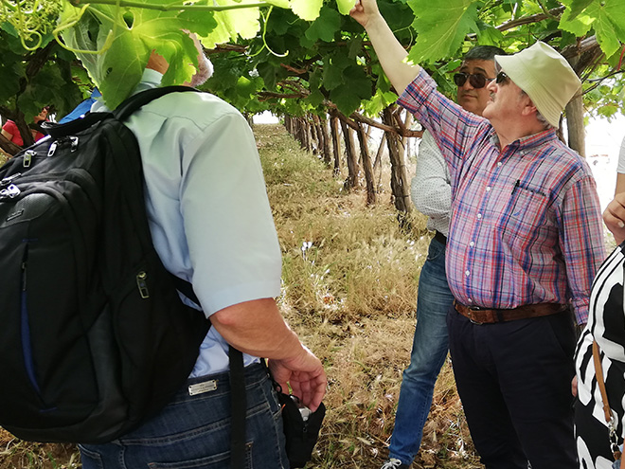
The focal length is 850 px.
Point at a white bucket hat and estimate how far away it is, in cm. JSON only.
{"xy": [543, 79], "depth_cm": 214.4}
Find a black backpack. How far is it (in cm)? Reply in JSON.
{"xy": [76, 289], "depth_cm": 138.4}
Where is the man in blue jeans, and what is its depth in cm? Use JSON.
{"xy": [429, 288], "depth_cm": 278.0}
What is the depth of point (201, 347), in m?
1.513
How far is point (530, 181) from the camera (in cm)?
210.8
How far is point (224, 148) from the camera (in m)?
1.455
